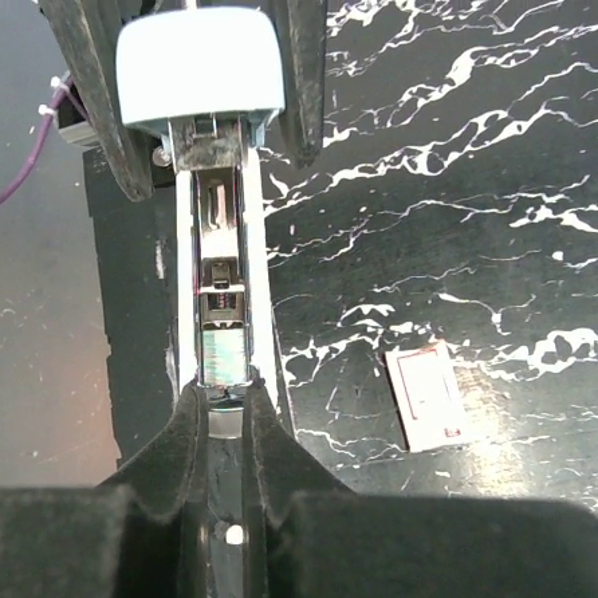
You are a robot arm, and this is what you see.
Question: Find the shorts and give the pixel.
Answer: No shorts in view, so I can't say.

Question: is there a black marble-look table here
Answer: Yep.

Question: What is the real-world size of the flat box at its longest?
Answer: The real-world length of the flat box comes to approximately 2.5 in.

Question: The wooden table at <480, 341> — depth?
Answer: This photo doesn't show any wooden table.

